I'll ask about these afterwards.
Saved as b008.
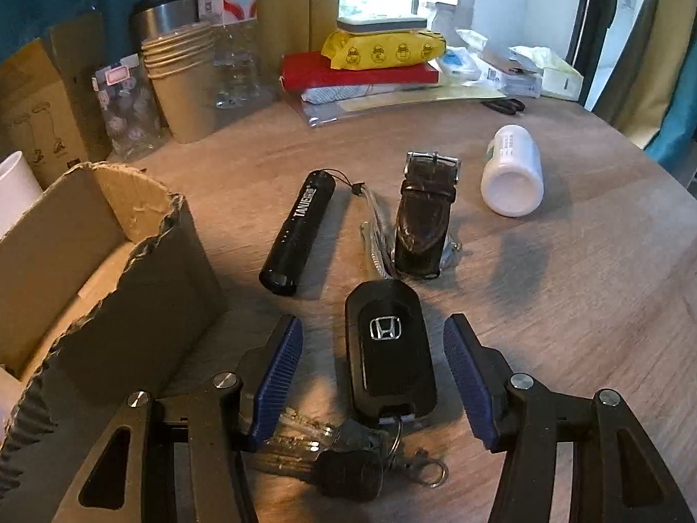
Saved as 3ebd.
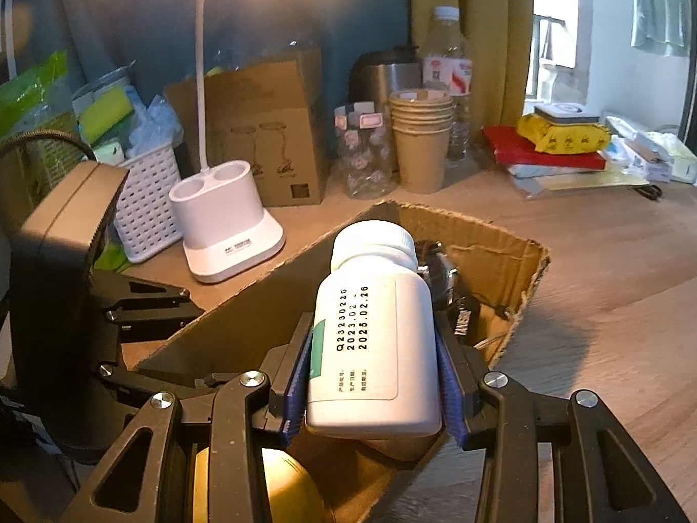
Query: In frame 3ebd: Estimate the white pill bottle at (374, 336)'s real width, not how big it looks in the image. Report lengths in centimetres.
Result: To grasp the white pill bottle at (374, 336), the gripper must open about 3.9 cm.
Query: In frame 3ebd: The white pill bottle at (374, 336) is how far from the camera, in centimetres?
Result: The z-distance from the camera to the white pill bottle at (374, 336) is 8.6 cm.
